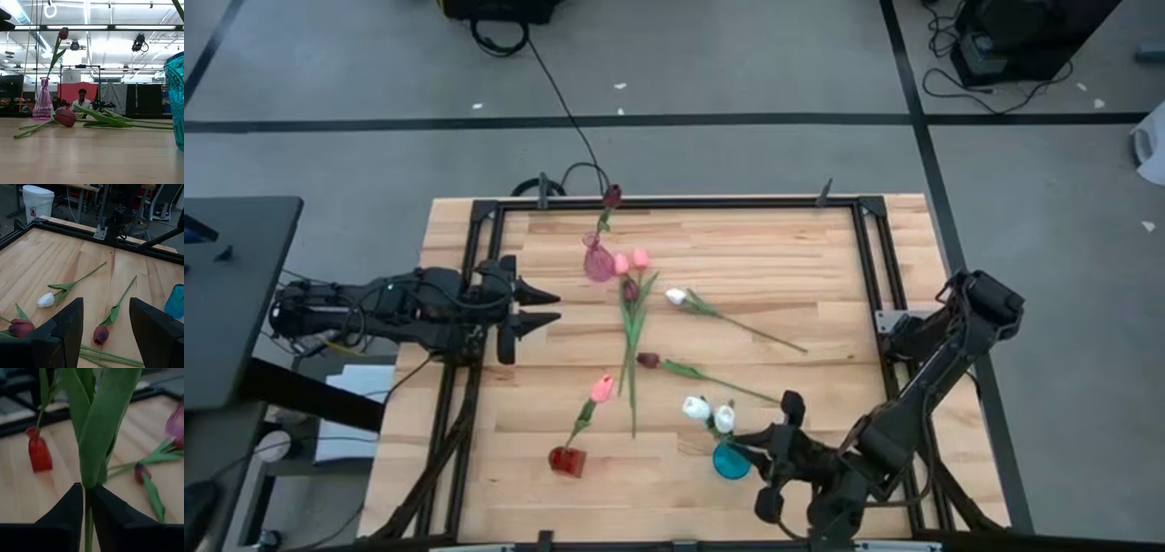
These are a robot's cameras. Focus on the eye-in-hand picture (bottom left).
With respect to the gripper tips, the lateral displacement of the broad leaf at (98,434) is 0.6 centimeters right.
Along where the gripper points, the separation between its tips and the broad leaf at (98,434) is 0.7 centimeters.
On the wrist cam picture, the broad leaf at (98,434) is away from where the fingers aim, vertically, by 3.4 centimeters up.
